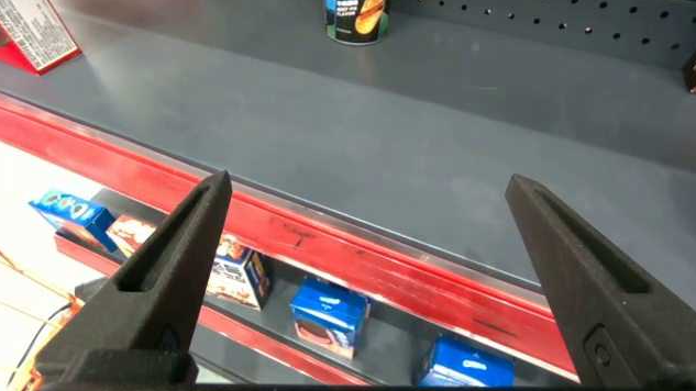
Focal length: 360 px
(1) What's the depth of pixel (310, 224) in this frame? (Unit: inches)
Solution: Estimated at 9.5 inches.
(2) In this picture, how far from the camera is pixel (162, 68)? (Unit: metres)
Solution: 0.325 metres or so.
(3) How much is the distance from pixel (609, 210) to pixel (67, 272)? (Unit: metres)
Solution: approx 1.382 metres
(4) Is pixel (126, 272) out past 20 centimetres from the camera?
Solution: No.
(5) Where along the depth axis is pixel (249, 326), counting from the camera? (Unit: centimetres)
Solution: Close to 57.3 centimetres.
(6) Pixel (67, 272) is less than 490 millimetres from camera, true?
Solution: No.
